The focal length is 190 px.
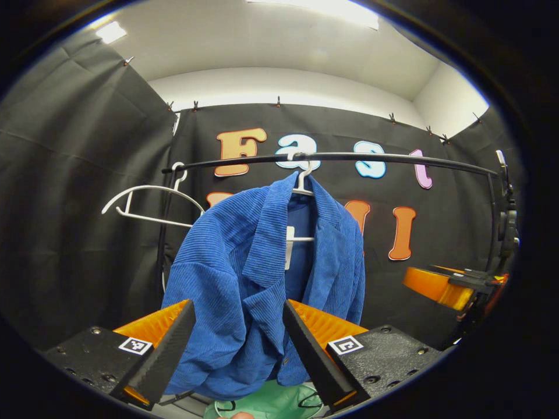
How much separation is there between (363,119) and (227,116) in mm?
817

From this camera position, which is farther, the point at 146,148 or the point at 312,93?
the point at 312,93

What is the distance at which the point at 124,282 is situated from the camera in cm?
55.0

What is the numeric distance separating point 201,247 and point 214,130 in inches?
36.90

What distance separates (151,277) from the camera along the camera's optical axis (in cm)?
73.4

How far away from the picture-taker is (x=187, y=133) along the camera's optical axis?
3.094ft

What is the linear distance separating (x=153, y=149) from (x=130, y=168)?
0.734 ft

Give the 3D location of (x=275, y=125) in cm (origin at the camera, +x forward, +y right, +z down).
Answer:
(90.7, -0.1, -50.9)

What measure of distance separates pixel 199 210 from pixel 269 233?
30.93 inches

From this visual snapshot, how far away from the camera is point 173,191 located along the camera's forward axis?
0.428m

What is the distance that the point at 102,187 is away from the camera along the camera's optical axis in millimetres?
462

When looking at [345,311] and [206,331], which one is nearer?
[206,331]

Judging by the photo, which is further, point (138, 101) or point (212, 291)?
point (138, 101)

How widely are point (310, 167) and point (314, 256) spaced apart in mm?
189

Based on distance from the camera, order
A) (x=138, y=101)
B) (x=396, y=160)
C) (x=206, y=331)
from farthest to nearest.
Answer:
(x=138, y=101), (x=396, y=160), (x=206, y=331)

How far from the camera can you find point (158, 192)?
2.799ft

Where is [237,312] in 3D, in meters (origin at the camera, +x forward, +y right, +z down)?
(0.210, -0.050, 0.158)

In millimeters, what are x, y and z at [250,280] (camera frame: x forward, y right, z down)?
(249, -38, 117)

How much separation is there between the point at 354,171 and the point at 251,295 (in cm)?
79.9

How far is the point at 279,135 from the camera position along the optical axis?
894 mm

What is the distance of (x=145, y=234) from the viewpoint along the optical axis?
733mm

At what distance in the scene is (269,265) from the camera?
247mm

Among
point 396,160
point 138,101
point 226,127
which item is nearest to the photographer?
point 396,160
